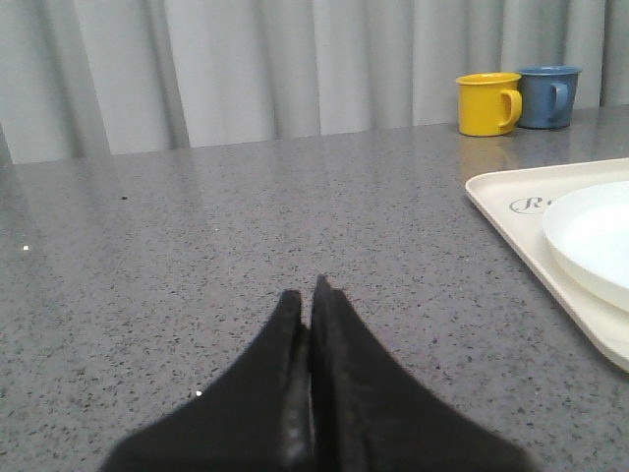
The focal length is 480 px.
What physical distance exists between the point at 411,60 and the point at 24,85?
0.546 m

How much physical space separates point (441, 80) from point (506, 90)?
12.8 centimetres

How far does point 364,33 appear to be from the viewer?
26.26 inches

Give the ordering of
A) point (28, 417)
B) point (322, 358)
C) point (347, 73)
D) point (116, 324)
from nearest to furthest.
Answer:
point (322, 358)
point (28, 417)
point (116, 324)
point (347, 73)

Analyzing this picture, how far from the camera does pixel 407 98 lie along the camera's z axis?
27.77 inches

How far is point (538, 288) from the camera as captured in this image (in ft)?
0.931

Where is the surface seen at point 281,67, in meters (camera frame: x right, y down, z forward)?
(-0.048, -0.210, 0.692)

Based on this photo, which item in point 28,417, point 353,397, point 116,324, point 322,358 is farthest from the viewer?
point 116,324

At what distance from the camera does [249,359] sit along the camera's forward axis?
8.5 centimetres

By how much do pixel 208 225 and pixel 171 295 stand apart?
0.117 m

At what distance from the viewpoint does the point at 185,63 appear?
0.676 m

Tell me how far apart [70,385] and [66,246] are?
0.679ft

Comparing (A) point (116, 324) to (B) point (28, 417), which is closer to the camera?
(B) point (28, 417)

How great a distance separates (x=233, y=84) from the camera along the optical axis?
2.257ft

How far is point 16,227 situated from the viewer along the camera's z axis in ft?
1.593

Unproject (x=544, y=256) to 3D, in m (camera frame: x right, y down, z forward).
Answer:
(0.147, 0.027, 0.311)

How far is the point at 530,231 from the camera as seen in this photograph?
1.137 ft

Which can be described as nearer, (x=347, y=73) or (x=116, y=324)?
(x=116, y=324)

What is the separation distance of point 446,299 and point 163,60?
0.571m

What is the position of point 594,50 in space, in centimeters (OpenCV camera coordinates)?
(38.4, -22.5, 66.9)

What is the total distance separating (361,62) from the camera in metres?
0.680

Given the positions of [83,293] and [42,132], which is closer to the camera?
[83,293]

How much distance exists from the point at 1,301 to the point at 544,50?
2.296ft
